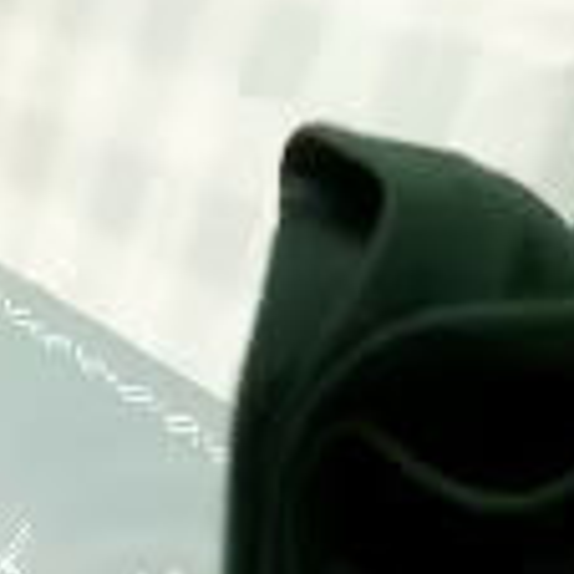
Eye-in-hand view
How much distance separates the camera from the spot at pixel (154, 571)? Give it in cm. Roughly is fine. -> 49 cm.
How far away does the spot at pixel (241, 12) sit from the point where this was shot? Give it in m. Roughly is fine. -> 0.50 m.
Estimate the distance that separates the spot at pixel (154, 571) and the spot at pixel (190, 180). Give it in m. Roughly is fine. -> 0.17 m.
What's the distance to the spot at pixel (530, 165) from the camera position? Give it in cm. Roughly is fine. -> 38 cm.
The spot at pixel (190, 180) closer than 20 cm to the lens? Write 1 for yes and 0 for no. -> 0
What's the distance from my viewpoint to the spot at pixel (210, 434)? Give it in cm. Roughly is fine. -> 48 cm.
